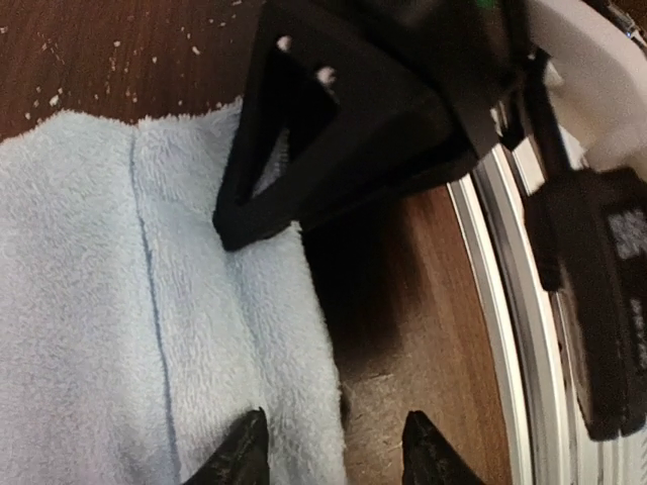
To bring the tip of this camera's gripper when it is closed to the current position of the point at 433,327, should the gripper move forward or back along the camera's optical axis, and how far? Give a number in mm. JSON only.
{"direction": "forward", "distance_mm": 42}

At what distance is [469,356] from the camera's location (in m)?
0.14

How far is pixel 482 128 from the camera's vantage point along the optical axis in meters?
0.08

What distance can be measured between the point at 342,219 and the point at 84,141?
0.355 ft

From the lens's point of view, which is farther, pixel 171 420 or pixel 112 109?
pixel 112 109

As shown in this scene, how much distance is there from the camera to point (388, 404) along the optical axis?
4.80 inches

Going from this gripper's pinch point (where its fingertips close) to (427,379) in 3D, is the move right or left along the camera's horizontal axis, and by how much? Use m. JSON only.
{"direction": "right", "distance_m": 0.037}

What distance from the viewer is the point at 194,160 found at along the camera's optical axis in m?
0.11

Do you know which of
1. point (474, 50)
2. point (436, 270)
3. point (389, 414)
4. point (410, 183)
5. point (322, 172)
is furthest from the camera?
point (436, 270)

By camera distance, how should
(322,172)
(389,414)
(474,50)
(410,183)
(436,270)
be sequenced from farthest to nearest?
1. (436,270)
2. (389,414)
3. (410,183)
4. (322,172)
5. (474,50)

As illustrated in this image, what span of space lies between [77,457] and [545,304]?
21.8cm

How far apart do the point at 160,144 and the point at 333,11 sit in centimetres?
7.8

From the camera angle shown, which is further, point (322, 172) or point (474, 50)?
point (322, 172)

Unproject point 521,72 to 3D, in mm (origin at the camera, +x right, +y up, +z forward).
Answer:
(45, 43, 65)

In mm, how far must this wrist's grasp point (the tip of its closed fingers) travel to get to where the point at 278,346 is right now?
32

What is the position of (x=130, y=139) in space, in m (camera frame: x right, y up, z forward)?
(-0.076, 0.043, 0.109)

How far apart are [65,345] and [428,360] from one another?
138mm

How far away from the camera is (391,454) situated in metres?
0.12

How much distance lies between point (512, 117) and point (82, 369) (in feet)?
0.54

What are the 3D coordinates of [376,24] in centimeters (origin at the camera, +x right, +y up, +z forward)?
(0.8, 4.1, 5.2)

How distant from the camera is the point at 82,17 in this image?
0.13m

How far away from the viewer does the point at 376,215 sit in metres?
0.14

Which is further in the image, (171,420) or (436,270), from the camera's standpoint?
(436,270)

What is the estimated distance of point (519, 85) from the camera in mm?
69

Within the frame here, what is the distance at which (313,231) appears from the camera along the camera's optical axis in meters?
0.13

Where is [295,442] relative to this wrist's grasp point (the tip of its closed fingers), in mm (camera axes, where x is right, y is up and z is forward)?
(-13, -10, 8)

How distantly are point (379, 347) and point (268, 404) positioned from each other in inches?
1.88
